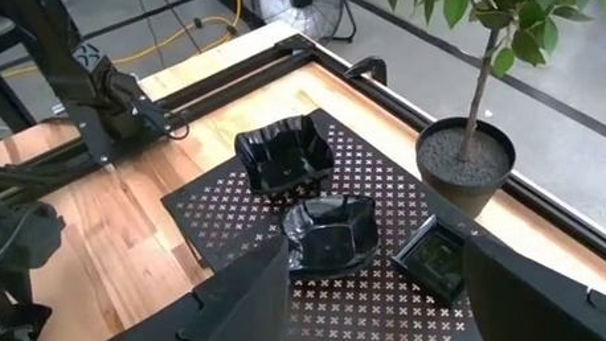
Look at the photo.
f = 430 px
Q1. depth check: point [406, 61] beyond point [435, 319]?
A1. Yes.

Q2. Tell me how far into the scene point [598, 57] sits, measured from the camera. Round it. Reply in plain English.
A2. Approximately 211 centimetres.

Q3. distance from camera to point [352, 321]? Round it. Reply in plain English.
A3. About 35 centimetres.

Q4. If you measured straight from point [352, 321] to point [201, 304] with a ruler, what would you get? Round it. Reply in plain English.
A4. That's roughly 30 centimetres.

Q5. Is point [201, 304] further away from the camera than point [259, 86]?
A5. No.

